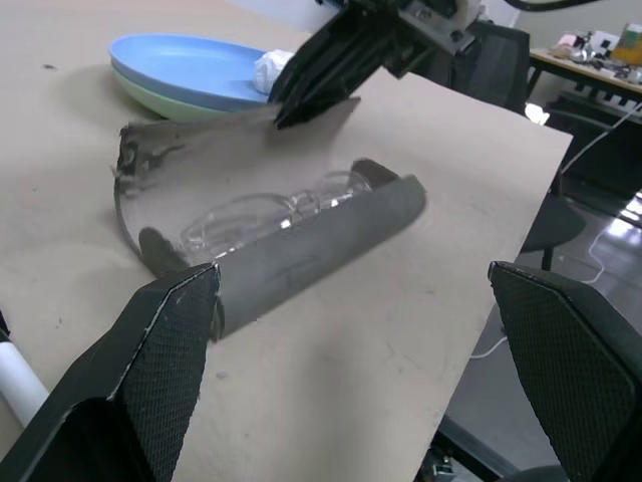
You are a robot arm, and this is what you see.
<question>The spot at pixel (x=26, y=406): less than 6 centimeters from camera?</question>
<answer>no</answer>
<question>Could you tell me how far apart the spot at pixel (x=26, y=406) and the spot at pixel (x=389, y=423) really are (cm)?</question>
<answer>around 10.3 centimeters</answer>
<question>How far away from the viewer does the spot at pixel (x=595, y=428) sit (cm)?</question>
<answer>around 6.4 centimeters</answer>
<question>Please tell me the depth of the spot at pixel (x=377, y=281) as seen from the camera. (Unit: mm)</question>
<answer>around 191 millimeters</answer>
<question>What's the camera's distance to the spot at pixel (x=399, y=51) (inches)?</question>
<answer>around 8.3 inches</answer>
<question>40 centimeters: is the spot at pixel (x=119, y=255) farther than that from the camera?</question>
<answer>no</answer>
